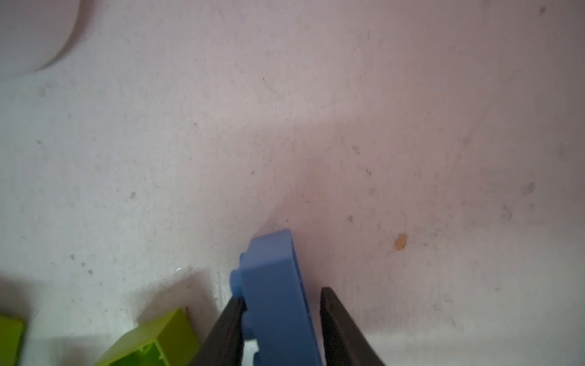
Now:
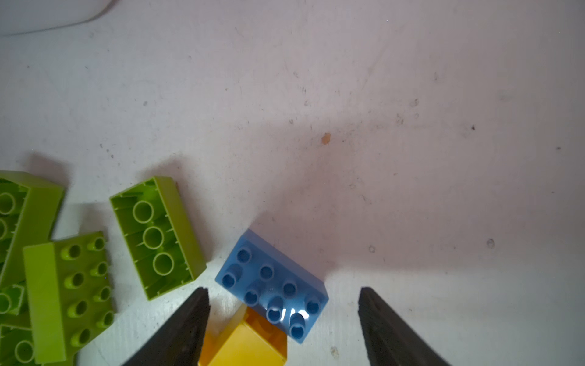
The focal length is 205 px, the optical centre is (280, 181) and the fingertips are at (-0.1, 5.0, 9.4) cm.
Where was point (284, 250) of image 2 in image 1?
out of view
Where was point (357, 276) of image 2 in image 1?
out of view
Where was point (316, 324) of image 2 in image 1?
out of view
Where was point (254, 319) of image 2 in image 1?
out of view
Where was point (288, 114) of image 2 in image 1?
[346, 207]
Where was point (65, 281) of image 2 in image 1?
out of view
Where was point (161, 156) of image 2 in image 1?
[162, 271]
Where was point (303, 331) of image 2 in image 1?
out of view
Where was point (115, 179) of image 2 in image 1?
[98, 304]
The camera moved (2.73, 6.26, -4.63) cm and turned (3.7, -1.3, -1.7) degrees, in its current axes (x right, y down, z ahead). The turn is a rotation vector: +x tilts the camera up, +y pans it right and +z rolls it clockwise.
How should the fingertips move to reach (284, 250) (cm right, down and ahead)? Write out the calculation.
In image 1: out of view, so can't triangulate
Depth ≈ 14.3 cm
Right of the camera ≈ 0.2 cm
Down from the camera ≈ 4.5 cm
From the fingertips = (right, down, depth) − fingertips = (0.2, 4.5, 14.3) − (-0.1, 5.0, 9.4) = (0.3, -0.5, 4.9) cm
Would closing now pinch that exact spot? no
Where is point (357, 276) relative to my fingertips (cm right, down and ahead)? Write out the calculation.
In image 1: out of view, so can't triangulate
Depth ≈ 14.0 cm
Right of the camera ≈ 5.2 cm
Down from the camera ≈ 6.0 cm
From the fingertips = (right, down, depth) − fingertips = (5.2, 6.0, 14.0) − (-0.1, 5.0, 9.4) = (5.3, 1.0, 4.6) cm
Would closing now pinch that exact spot? no
